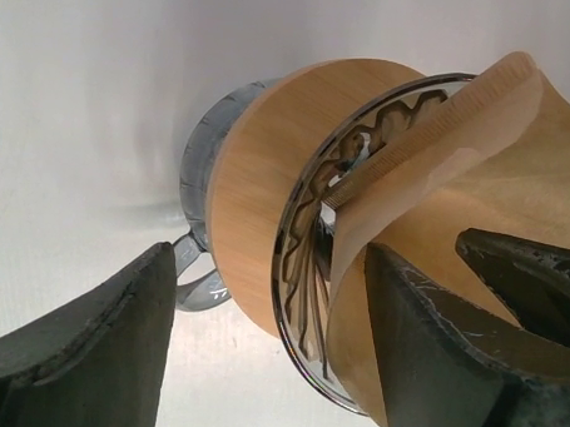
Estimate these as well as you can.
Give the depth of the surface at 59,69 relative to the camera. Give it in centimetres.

About 26.1 cm.

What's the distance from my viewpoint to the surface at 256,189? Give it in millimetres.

That's 199 mm.

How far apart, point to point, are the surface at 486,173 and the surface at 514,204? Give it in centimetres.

About 1.4 cm, straight-line.

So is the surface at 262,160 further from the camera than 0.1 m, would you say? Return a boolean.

true

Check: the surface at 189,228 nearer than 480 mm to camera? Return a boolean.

true

